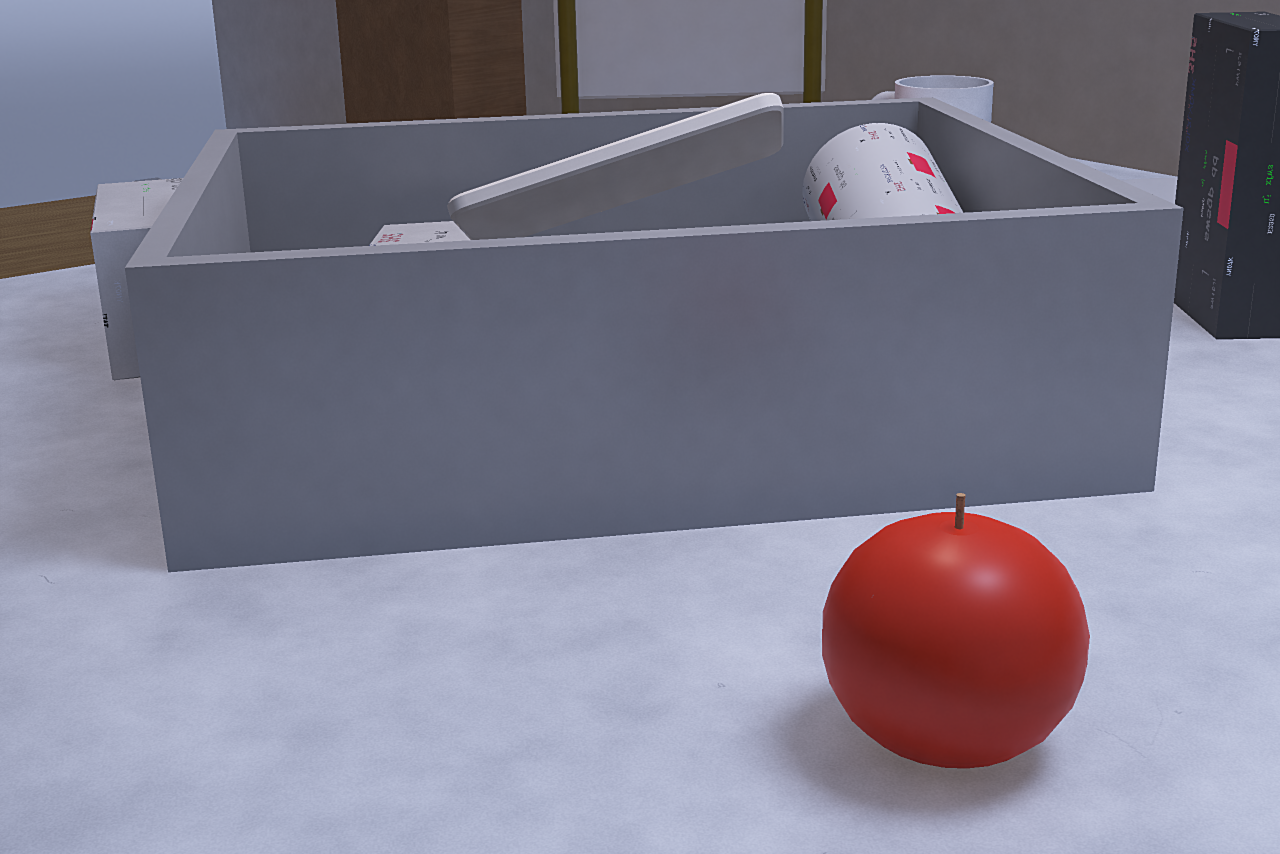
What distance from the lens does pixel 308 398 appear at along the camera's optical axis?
0.574m

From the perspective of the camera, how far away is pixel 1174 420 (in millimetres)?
720

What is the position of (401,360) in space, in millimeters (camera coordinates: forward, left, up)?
(574, 89, 25)

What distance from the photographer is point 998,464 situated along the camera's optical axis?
0.627 metres

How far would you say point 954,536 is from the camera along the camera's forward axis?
436mm

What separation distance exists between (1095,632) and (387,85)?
10.168 feet

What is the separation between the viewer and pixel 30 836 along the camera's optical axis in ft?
1.413

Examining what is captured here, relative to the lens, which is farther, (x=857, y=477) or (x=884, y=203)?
(x=884, y=203)

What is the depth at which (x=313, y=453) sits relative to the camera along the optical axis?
0.581 metres

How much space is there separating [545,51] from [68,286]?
11.197ft

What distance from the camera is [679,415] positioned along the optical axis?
23.55 inches

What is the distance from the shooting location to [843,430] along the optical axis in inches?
24.05

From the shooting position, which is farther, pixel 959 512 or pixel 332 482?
pixel 332 482

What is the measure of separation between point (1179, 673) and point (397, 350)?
296mm

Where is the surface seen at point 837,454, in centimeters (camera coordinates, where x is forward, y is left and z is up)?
(61.4, -7.9, -1.1)

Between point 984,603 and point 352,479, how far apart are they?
266 mm

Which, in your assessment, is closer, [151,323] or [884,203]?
[151,323]

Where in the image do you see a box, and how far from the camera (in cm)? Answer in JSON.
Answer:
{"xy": [1231, 177], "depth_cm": 80.7}
